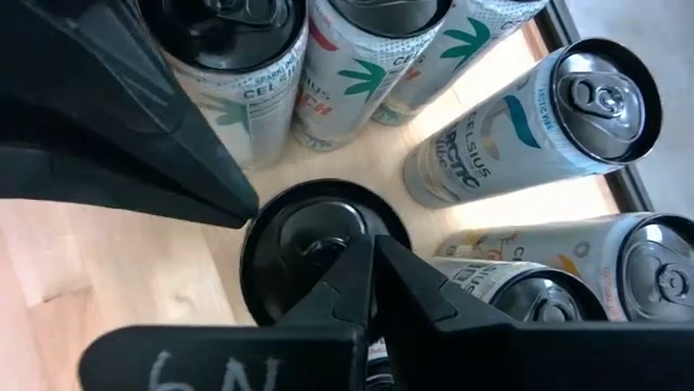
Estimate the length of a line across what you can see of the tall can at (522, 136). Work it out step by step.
Real size ≈ 15.4 cm
Edge pixels: (405, 184), (654, 82)
Size in the image = sqrt((654 - 405)^2 + (184 - 82)^2) = 269 px
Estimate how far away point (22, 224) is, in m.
0.263
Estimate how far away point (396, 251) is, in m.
0.092
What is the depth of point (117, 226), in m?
0.277
